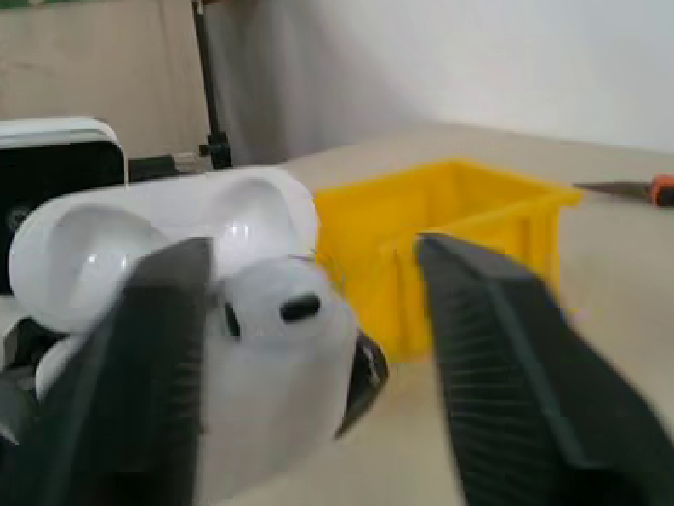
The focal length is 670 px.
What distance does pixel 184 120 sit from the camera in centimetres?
107.8

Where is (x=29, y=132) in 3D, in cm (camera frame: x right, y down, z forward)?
(-8.8, -3.5, 18.4)

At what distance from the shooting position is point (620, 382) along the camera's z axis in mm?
68

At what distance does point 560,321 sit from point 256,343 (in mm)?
45

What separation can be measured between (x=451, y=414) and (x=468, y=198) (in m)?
0.440

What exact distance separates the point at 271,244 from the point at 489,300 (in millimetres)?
46

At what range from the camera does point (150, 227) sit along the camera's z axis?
0.116 meters

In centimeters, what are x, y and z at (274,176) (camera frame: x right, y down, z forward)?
(-1.1, -1.4, 11.8)

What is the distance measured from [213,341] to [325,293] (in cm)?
1.9

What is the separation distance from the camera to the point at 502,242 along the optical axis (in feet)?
1.298

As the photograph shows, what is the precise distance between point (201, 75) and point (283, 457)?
104.6 cm

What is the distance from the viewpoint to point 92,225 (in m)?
0.114

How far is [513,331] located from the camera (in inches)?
2.81

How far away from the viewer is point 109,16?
97.2 cm

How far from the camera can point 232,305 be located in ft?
0.331

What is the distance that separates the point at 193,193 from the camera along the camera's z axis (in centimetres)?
11.8

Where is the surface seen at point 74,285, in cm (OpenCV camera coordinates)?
(-4.5, 0.6, 11.3)
